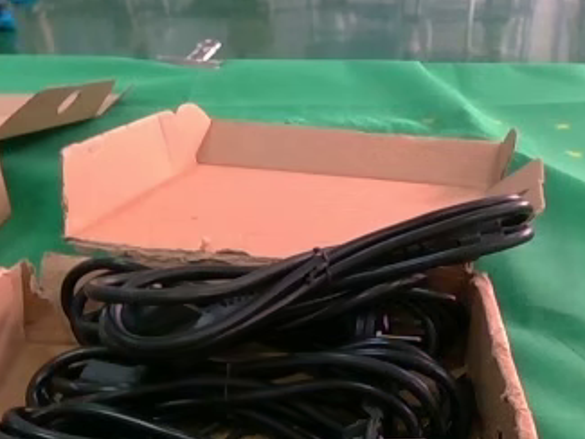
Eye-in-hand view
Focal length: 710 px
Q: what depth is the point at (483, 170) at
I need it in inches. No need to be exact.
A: 20
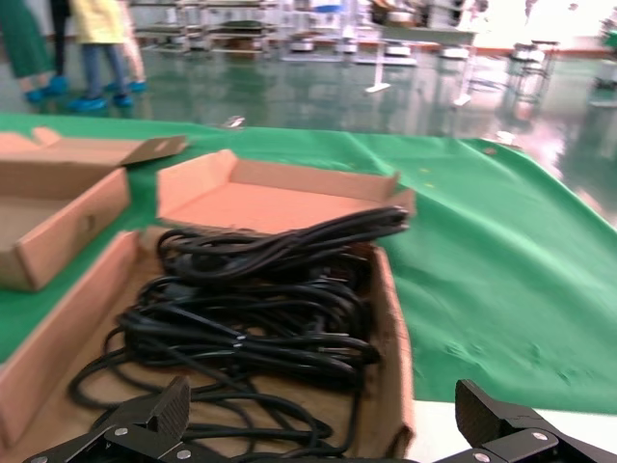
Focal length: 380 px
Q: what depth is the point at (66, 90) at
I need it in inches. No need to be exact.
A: 141
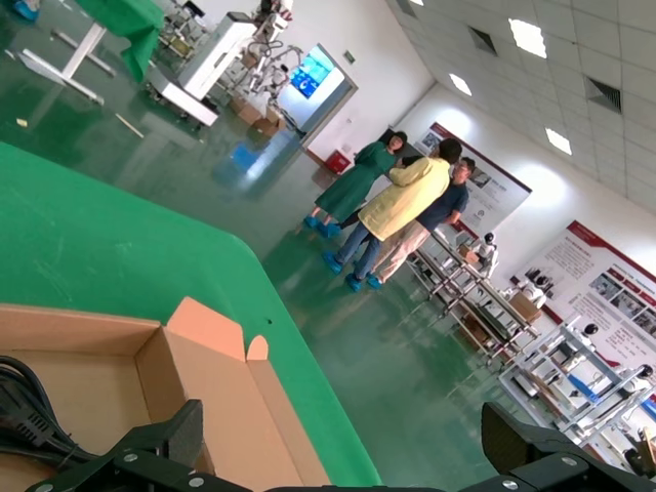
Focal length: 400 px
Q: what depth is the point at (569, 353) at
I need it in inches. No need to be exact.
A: 174
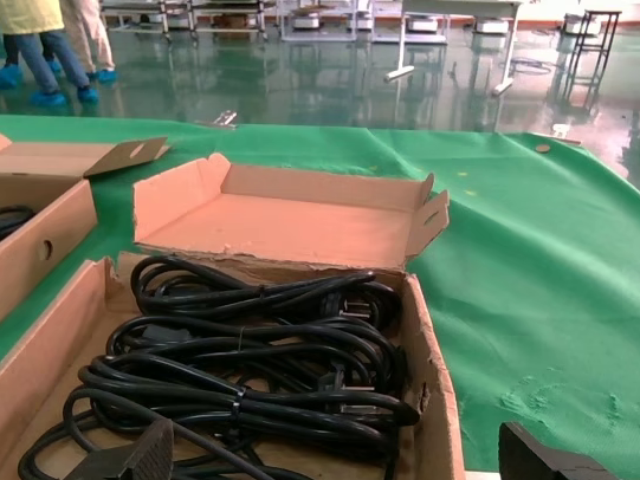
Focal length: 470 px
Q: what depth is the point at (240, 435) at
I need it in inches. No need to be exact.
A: 10
